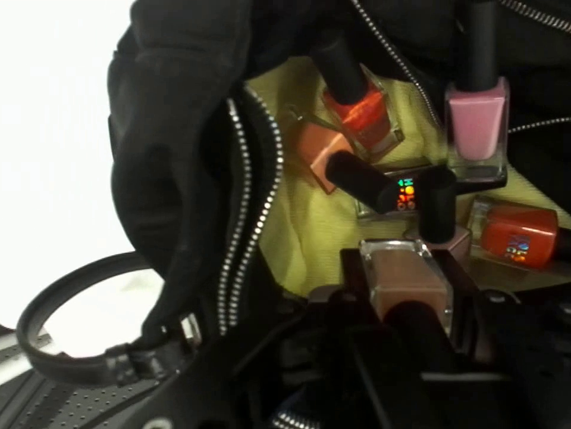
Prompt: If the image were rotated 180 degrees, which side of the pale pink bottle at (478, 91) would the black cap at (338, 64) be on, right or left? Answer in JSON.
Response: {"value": "right"}

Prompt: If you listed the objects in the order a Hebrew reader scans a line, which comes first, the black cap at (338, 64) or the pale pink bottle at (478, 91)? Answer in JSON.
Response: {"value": "the pale pink bottle"}

